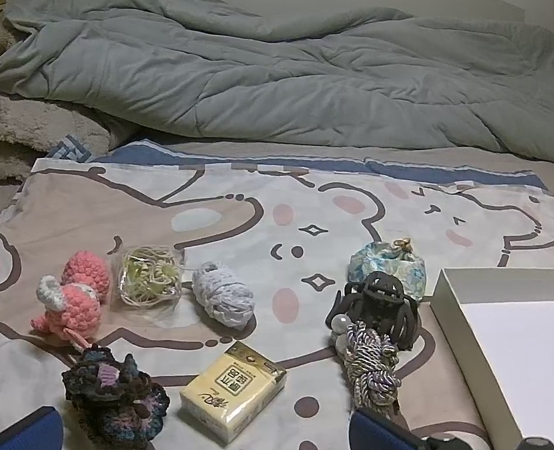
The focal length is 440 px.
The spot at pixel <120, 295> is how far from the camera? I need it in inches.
16.3 inches
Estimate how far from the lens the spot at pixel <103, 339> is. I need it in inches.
15.3 inches
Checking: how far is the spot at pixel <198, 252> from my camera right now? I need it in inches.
20.3 inches
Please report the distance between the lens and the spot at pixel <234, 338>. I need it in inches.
15.9 inches
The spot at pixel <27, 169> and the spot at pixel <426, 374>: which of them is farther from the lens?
The spot at pixel <27, 169>
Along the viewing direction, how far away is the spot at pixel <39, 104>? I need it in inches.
26.8 inches
